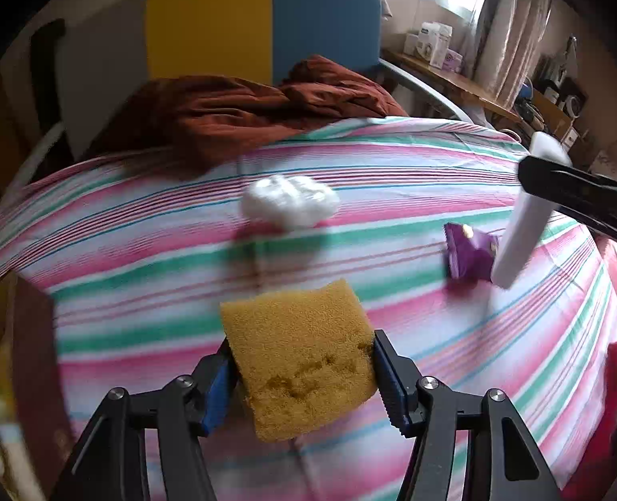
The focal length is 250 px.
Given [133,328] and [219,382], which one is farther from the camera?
[133,328]

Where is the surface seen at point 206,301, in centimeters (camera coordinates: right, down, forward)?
(-6.4, 3.1, 14.3)

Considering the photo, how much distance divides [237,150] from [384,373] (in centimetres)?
20.3

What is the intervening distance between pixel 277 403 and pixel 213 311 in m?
0.079

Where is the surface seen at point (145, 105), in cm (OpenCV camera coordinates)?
(-18.8, -17.5, 20.4)

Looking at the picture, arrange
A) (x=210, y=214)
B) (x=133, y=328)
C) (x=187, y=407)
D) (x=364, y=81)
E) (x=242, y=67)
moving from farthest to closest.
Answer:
(x=242, y=67)
(x=364, y=81)
(x=210, y=214)
(x=133, y=328)
(x=187, y=407)

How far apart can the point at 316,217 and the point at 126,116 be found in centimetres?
28.2

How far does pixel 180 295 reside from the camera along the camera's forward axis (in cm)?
14.3

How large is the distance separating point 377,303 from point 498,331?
0.117m

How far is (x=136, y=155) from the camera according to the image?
223 millimetres

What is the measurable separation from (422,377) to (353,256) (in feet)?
0.363

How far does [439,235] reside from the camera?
0.201 m

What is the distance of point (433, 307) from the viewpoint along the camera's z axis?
0.159 meters

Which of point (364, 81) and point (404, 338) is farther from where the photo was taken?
point (364, 81)

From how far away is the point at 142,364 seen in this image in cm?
11.4

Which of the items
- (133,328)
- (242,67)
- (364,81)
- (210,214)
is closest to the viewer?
(133,328)

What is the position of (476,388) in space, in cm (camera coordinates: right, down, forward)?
(12.1, 9.5, 12.4)

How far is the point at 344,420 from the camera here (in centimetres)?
11.2

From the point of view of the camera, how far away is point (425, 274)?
0.574 ft

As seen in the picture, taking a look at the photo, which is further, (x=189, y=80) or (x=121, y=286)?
(x=189, y=80)

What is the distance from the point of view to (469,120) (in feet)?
1.521

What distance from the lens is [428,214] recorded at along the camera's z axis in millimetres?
215
